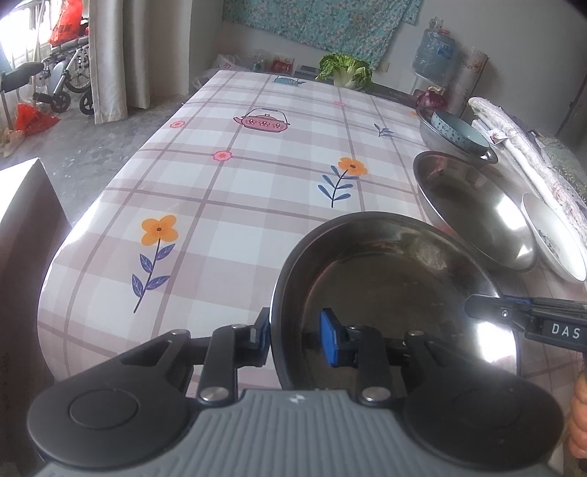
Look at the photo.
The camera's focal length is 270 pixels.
Question: Tell me the distance from the camera to the spot at (460, 397).
Answer: approximately 5.3 centimetres

Question: Distance of the spot at (453, 66) from camera < 63 centimetres?
Answer: no

Question: I need to know if the spot at (302, 294) is closer than 7 centimetres to the camera.
Answer: no

Question: What's the camera depth reading for the spot at (400, 305)?
Answer: approximately 18.0 centimetres

Question: What is the direct line distance between the spot at (453, 66) and the spot at (460, 397)?
Answer: approximately 233.3 centimetres

